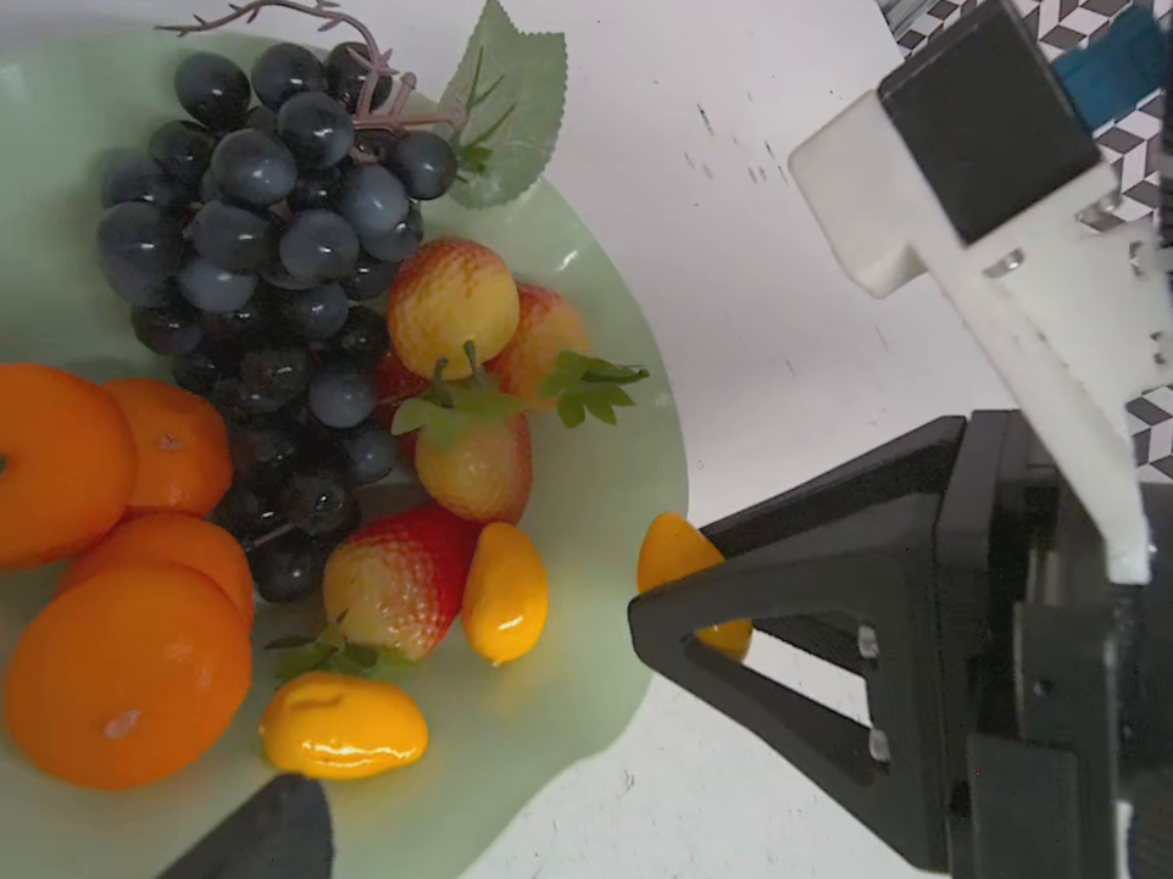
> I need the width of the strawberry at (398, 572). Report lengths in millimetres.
39 mm
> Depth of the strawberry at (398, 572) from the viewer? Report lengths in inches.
9.1 in
